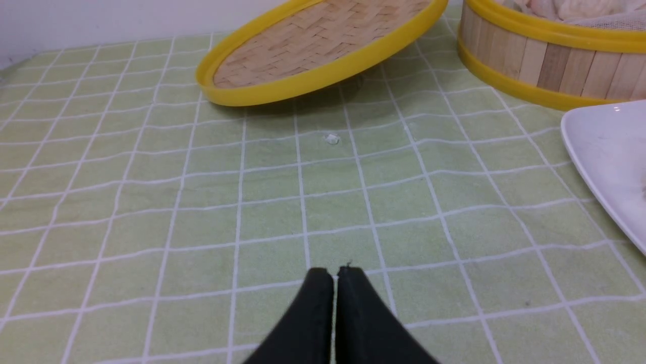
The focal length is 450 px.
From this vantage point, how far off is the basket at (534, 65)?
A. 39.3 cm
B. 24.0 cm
A.
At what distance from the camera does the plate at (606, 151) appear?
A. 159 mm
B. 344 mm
B.
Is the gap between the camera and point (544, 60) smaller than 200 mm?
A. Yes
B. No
B.
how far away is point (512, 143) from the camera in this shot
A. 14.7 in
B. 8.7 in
A.
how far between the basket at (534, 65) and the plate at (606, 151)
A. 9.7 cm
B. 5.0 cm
A.
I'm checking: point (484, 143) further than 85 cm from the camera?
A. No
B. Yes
A.
